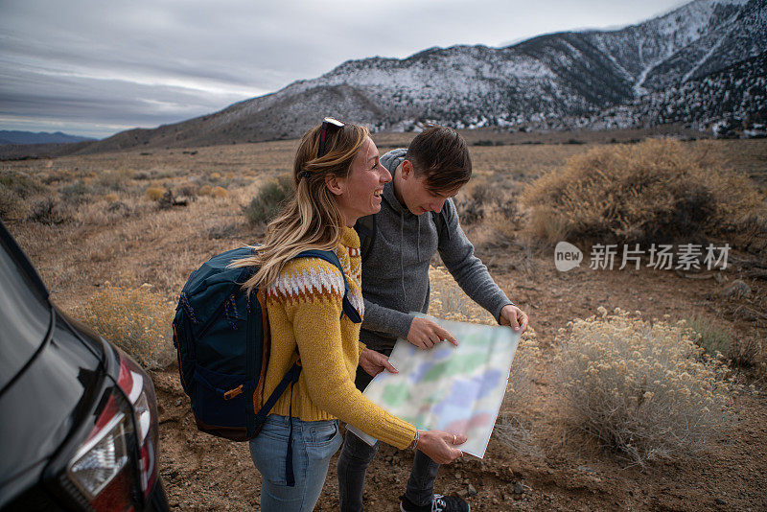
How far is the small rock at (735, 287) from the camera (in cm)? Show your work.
Edge pixels: (720, 291), (751, 291)
Physical size ≈ 37.7 cm
Size in pixels = 751 − 720 = 31 px
Focal length ≈ 410 px
Depth = focal length × physical size / size in pixels = 410 × 37.7 / 31 = 498.6 cm
